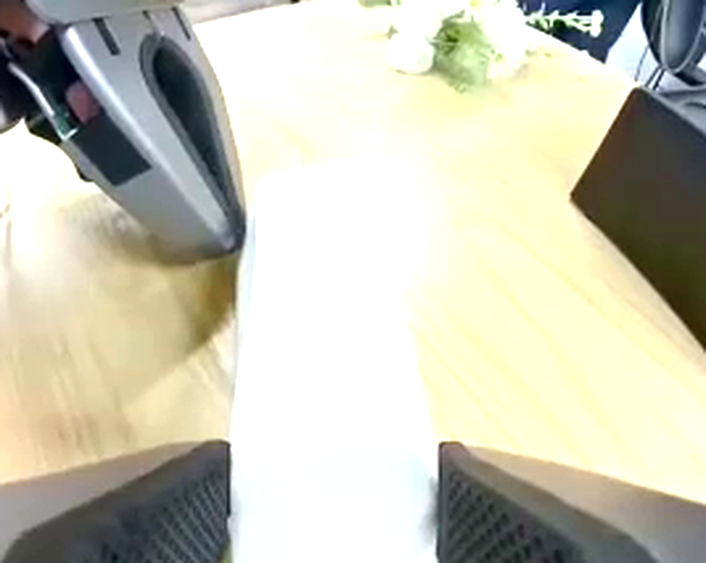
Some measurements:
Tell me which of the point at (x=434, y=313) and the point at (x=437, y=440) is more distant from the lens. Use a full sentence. Of the point at (x=434, y=313) and the point at (x=437, y=440), the more distant from the viewpoint is the point at (x=434, y=313).
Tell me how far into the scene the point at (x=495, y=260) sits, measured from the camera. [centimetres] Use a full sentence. The image puts the point at (x=495, y=260) at a depth of 20.5 cm.
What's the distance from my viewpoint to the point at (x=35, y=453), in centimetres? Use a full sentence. From the viewpoint of this photo, the point at (x=35, y=453) is 12.8 cm away.
